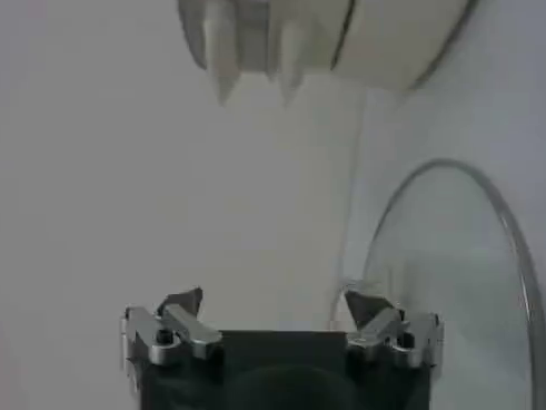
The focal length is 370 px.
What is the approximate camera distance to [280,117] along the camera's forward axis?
22.72 inches

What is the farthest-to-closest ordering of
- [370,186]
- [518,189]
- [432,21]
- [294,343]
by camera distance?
1. [370,186]
2. [432,21]
3. [518,189]
4. [294,343]

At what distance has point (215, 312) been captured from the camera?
0.560 m

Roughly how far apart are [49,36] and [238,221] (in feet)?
1.335

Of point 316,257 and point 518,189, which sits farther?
point 316,257

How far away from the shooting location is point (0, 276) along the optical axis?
52.1cm

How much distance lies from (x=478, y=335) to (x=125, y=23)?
1.994 ft

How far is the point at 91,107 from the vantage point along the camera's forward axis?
0.544 metres

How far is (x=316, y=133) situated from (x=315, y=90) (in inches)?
2.64

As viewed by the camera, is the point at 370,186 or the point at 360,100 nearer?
the point at 370,186

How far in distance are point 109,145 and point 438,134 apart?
453mm

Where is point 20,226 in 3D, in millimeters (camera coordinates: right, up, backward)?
(-375, -32, -525)

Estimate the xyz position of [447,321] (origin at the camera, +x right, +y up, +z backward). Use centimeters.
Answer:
(12.2, -8.1, -26.0)

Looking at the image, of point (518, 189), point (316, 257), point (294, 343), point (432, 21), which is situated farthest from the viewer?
point (316, 257)

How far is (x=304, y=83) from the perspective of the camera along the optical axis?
1.906 ft

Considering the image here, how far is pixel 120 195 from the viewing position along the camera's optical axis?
1.785 feet

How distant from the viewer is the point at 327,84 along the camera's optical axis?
0.582 meters

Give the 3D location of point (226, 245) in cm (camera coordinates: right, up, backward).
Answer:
(-7.2, -6.3, -56.5)

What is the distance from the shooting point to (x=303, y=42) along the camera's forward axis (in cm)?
29.7

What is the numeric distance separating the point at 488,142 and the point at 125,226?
47.9 centimetres

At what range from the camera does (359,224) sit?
51.6cm

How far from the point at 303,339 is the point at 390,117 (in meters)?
0.372
